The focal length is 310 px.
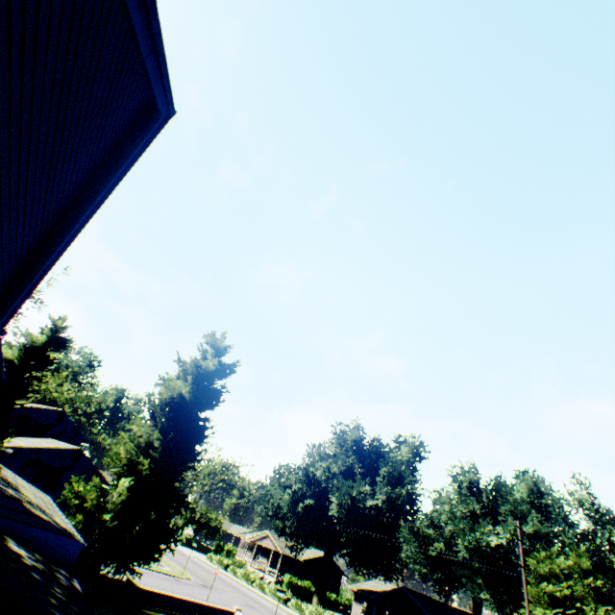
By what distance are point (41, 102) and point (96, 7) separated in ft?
4.45

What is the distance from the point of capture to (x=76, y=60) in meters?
3.96

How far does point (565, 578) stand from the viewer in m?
33.1

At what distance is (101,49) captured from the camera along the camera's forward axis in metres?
4.21

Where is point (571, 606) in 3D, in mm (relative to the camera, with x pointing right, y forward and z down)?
(26726, 31156, 30329)

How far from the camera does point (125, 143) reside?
6.88m

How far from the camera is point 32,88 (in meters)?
3.70

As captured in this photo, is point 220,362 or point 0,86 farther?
point 220,362

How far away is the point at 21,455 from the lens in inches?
1165

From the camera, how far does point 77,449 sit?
33.1 meters

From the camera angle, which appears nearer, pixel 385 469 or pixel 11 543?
pixel 11 543

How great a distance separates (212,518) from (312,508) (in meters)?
37.5

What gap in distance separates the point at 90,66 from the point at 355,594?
224 feet

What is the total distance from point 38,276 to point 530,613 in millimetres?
46318

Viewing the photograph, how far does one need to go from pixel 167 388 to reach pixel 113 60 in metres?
19.2

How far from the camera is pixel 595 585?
3734cm

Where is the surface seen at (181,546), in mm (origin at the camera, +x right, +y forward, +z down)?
(-22679, 55188, 42857)

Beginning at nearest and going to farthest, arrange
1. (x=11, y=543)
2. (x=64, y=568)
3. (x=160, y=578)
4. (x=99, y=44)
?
(x=99, y=44) → (x=11, y=543) → (x=64, y=568) → (x=160, y=578)

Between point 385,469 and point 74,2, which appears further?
point 385,469

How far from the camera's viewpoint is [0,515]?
664 centimetres

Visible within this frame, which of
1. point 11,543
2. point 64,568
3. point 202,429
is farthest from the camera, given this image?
point 202,429

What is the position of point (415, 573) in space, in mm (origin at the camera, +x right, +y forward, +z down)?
(19193, 54594, 47172)

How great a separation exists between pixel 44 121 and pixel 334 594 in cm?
6873
